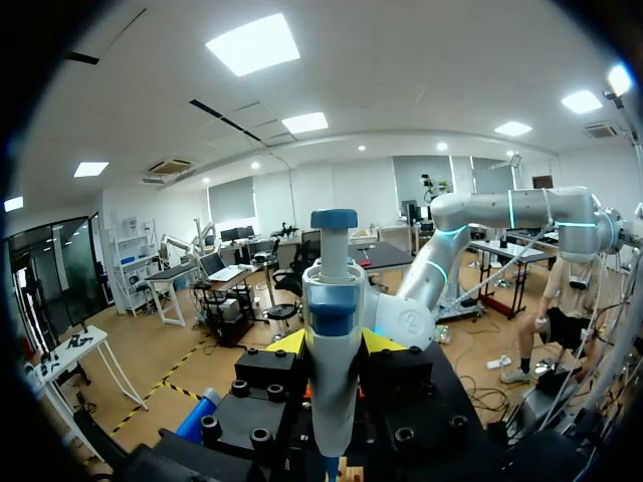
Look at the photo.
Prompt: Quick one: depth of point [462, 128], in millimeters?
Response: The depth is 2852 millimeters.

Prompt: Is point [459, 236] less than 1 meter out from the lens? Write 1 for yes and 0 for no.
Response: 1

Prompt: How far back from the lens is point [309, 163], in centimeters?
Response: I'd estimate 493.8 centimeters.

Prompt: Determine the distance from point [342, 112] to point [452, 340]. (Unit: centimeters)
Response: Best guess: 306.9 centimeters.

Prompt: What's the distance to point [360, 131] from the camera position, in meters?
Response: Its depth is about 3.304 meters.

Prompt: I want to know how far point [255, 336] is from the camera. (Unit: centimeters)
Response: That's 218.2 centimeters.

